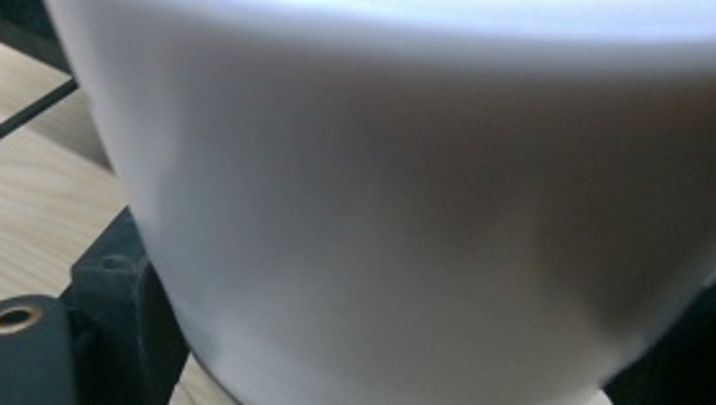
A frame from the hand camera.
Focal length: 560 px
Say whether the spot at 101,262 sits closer to the lens than the spot at 73,185 does. Write 1 for yes and 0 for no. 1
Say whether the spot at 60,216 sits closer to the lens than the spot at 80,296 does. Write 1 for yes and 0 for no. 0
Say whether the spot at 714,388 sits closer to the lens than the spot at 57,203 does. Write 1 for yes and 0 for no. 1
How far off is the spot at 101,262 from the spot at 73,185 in inches? No need to be exact. The Euclidean distance from the spot at 73,185 to the spot at 101,262 measures 12 in.
Quick check: how far is the spot at 57,203 from the spot at 80,296 in inches? No need to be exact. The distance of the spot at 57,203 from the spot at 80,296 is about 12 in.
Report the point-to-point distance between the spot at 714,388 and the spot at 60,216. Use inches. No need to be exact. Going straight from the spot at 714,388 to the spot at 60,216 covers 13 in.
